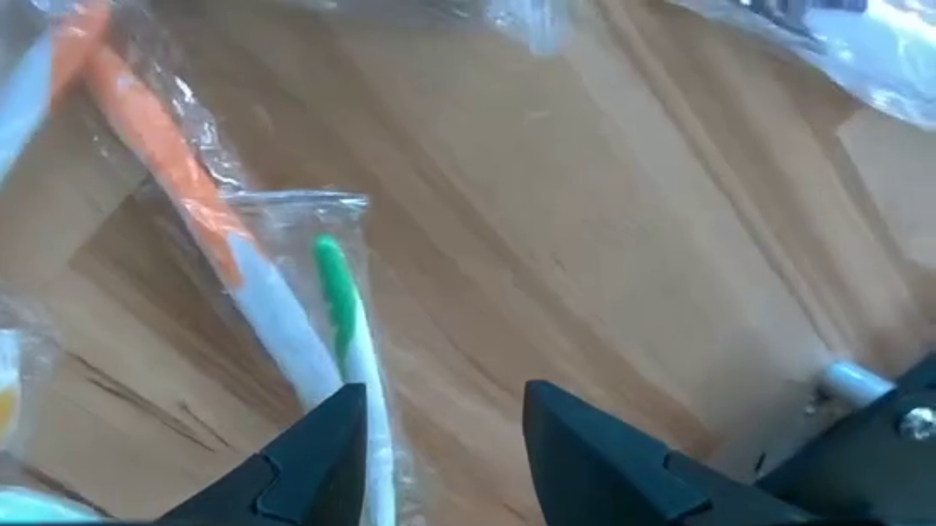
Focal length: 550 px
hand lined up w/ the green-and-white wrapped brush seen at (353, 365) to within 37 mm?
Yes.
